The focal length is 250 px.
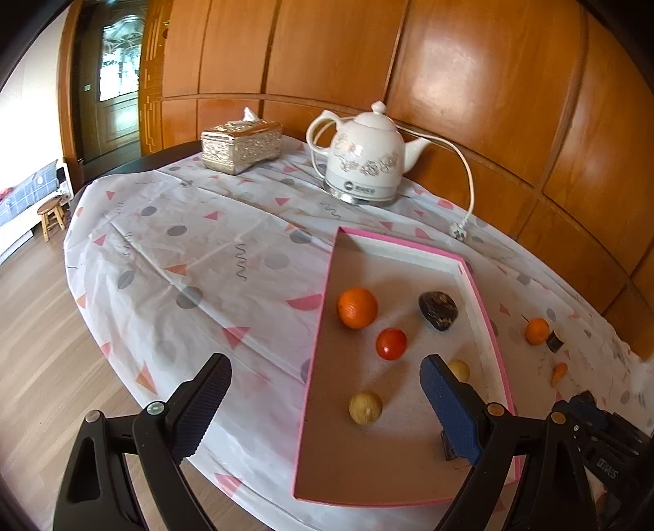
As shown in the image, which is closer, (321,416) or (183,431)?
(183,431)

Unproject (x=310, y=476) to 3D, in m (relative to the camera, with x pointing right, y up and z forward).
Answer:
(-0.010, -0.134, 0.138)

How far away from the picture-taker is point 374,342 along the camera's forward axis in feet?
0.757

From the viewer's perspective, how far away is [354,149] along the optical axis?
386 mm

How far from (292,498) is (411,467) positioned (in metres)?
0.094

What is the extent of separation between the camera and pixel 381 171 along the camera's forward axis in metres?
0.399

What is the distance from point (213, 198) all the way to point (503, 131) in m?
0.580

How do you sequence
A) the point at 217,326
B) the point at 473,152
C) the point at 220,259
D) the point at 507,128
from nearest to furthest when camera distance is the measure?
the point at 217,326 → the point at 220,259 → the point at 507,128 → the point at 473,152

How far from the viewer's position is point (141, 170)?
0.467 meters

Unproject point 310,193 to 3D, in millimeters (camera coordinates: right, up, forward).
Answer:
(-27, 168, 443)

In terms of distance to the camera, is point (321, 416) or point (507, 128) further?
point (507, 128)

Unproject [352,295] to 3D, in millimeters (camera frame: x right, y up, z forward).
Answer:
(24, -10, 223)

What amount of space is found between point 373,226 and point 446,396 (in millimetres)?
325

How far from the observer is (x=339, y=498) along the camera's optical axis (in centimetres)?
12.8

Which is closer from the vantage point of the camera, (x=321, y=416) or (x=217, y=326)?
(x=321, y=416)

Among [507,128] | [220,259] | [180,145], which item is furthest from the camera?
[180,145]

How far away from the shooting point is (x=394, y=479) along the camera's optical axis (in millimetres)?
141

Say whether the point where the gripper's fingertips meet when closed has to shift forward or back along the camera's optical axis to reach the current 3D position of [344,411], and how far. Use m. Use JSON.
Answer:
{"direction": "forward", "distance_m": 0.048}

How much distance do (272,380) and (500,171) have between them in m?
0.558

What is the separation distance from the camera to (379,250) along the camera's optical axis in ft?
1.082

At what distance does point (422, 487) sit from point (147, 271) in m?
0.355

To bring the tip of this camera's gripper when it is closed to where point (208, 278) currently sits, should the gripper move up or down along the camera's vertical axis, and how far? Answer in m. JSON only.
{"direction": "up", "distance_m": 0.041}

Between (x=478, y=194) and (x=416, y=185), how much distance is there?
14.3cm

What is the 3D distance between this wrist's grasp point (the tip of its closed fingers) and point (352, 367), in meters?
0.089

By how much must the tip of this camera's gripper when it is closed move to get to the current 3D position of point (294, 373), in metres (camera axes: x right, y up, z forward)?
(-0.025, -0.039, 0.067)

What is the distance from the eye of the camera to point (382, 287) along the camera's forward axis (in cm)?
28.8

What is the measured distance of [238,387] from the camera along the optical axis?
0.591 feet
